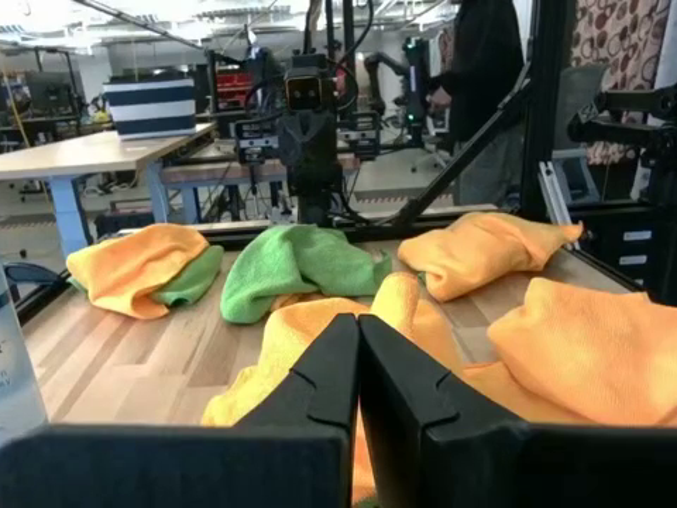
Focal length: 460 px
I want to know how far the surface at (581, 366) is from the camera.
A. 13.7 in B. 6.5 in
A.
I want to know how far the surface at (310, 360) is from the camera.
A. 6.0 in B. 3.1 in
B.
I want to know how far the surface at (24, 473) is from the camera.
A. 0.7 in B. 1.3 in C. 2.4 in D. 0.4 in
B.
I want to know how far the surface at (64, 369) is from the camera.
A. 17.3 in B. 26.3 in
A.
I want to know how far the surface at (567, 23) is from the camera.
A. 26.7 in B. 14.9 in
A.
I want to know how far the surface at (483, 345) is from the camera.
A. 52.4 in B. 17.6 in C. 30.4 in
B.
